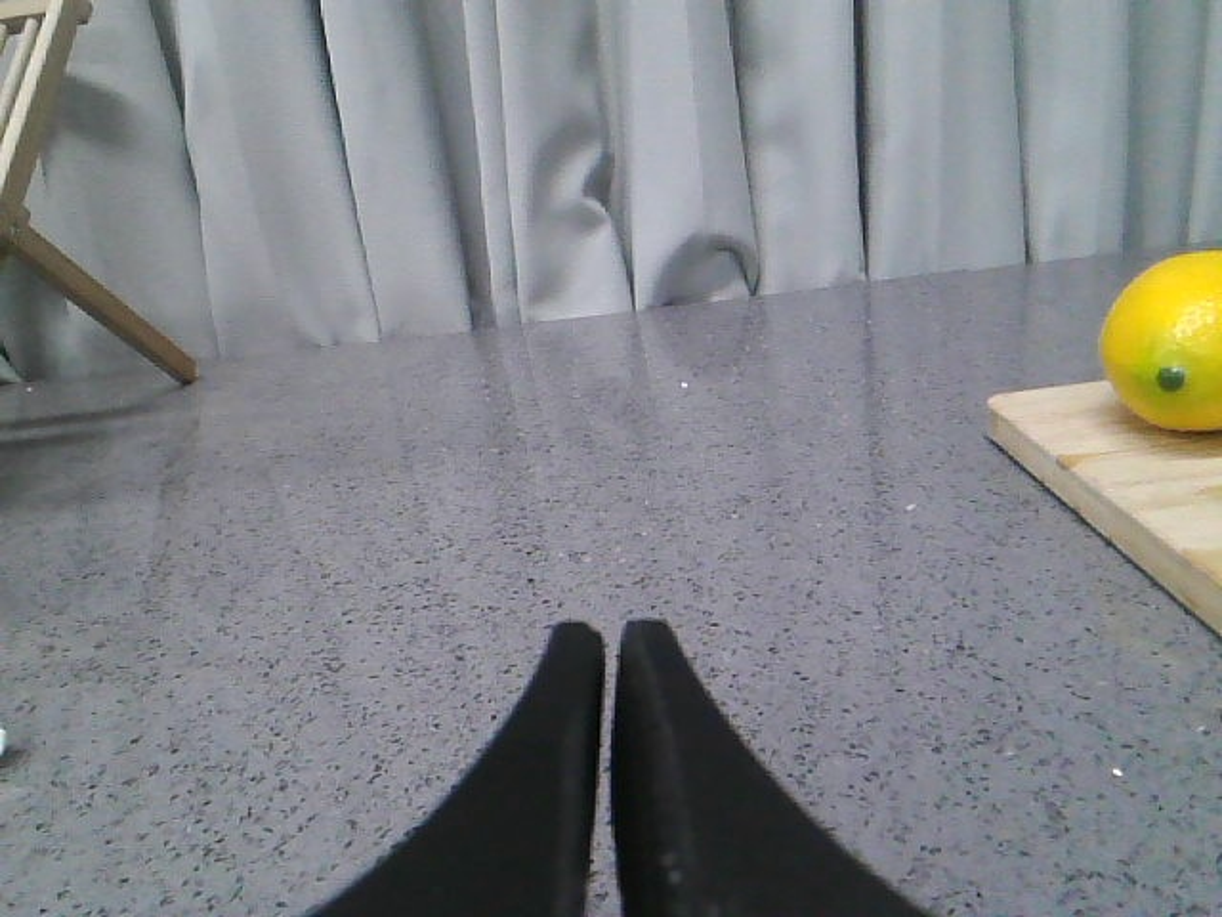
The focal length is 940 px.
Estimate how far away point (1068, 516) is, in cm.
33.6
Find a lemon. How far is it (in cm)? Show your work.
Location: (1169, 342)
Endpoints: (1160, 262), (1160, 426)
Apparent span = 426 - 262 = 164 px
Actual span ~ 6.1 cm
Depth = focal length * actual span / apparent span = 940 * 6.1 / 164 = 35.0 cm
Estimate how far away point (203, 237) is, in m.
0.71
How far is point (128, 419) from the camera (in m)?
0.62
